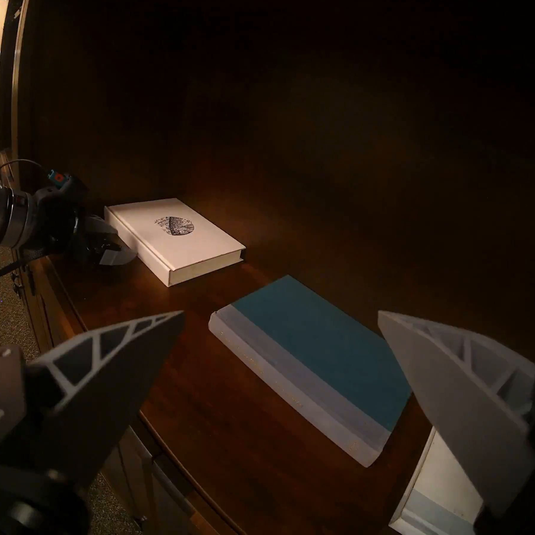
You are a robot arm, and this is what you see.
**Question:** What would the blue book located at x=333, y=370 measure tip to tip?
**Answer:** I'd put the blue book located at x=333, y=370 at 23.8 cm.

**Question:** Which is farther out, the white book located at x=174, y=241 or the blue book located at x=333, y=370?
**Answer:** The more distant is the white book.

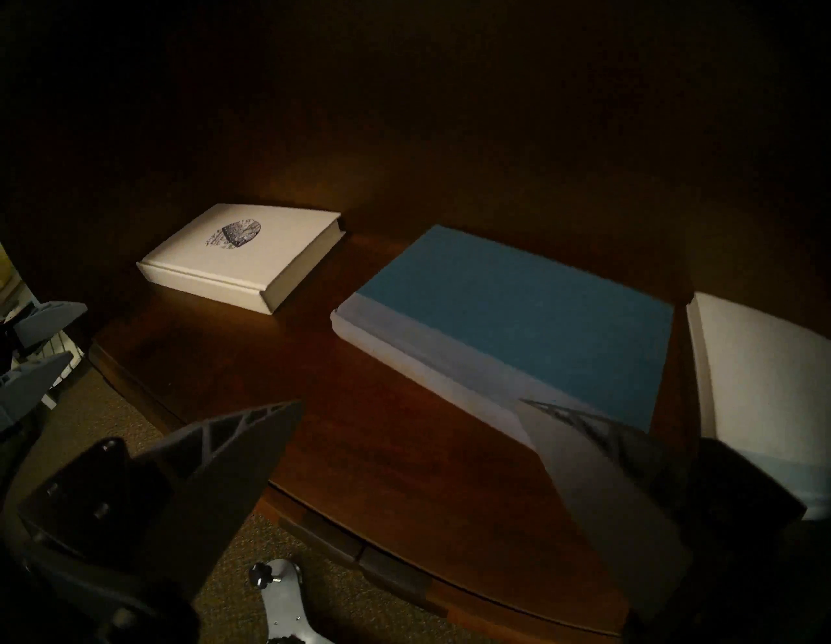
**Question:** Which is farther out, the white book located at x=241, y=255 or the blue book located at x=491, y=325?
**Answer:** The more distant is the white book.

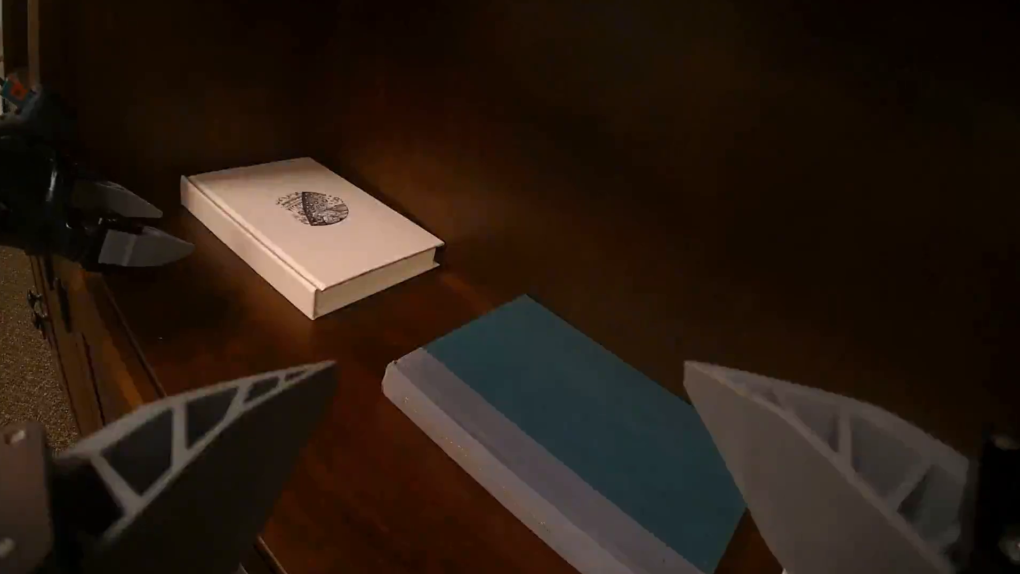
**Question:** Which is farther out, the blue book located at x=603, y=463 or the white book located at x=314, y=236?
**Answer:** The more distant is the white book.

